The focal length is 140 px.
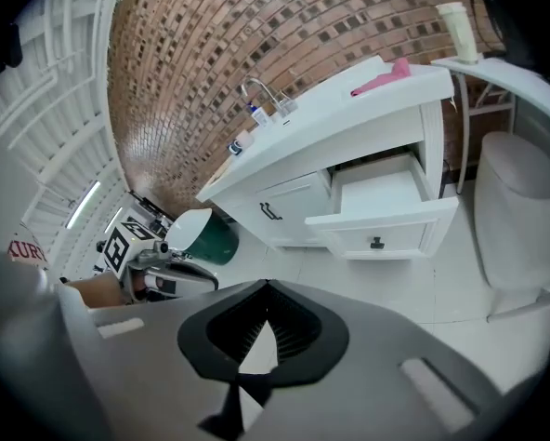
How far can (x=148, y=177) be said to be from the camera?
219.5cm

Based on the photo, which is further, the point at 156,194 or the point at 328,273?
the point at 156,194

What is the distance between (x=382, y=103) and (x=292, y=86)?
2.114 feet

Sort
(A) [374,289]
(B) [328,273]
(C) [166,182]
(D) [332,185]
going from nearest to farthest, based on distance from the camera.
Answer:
1. (D) [332,185]
2. (A) [374,289]
3. (B) [328,273]
4. (C) [166,182]

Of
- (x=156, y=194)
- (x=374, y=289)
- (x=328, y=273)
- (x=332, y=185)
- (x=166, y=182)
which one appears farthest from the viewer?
(x=156, y=194)

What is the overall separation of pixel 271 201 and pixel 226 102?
83.5 centimetres

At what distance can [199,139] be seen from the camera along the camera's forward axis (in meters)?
1.130

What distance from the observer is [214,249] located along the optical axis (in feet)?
5.122

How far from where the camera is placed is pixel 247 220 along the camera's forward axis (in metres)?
0.911

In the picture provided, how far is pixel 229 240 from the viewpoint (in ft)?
5.545

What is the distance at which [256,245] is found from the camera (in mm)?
1510

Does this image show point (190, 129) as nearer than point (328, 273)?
No

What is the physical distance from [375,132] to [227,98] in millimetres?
995

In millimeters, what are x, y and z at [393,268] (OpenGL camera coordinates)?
(629, -262, -606)

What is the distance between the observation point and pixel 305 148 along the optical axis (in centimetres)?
38.9

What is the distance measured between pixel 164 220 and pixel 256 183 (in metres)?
3.892

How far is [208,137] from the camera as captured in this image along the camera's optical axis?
1086mm

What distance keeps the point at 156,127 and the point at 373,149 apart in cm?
203.5

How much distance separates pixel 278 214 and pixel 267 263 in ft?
2.244

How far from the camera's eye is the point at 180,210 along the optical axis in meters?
2.855

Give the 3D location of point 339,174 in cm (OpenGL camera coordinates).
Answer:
(21.0, 14.7, -41.8)

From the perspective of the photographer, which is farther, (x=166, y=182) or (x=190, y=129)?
(x=166, y=182)

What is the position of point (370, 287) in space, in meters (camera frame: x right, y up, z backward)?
(0.509, -0.365, -0.637)
